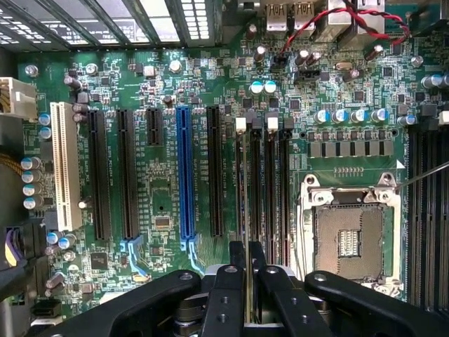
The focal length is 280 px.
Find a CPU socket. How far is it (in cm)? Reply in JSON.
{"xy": [349, 236], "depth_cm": 20.0}
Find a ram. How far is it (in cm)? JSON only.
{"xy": [247, 203], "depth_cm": 18.9}
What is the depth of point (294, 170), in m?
0.198
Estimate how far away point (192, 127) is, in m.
0.196
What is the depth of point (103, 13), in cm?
14.7
